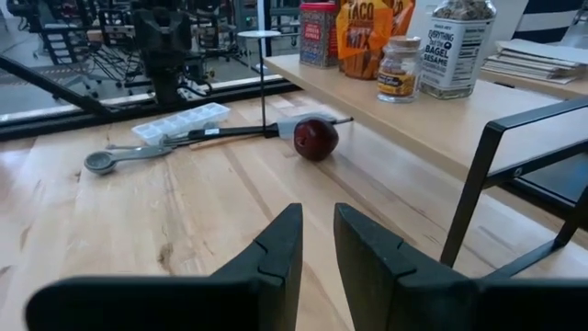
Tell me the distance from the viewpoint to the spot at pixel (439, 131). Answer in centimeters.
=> 24.1
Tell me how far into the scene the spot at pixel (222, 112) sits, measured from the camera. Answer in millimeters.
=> 624
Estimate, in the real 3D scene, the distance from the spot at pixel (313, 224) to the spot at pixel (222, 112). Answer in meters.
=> 0.362
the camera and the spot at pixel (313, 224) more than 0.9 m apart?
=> Nope
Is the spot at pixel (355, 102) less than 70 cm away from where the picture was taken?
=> Yep
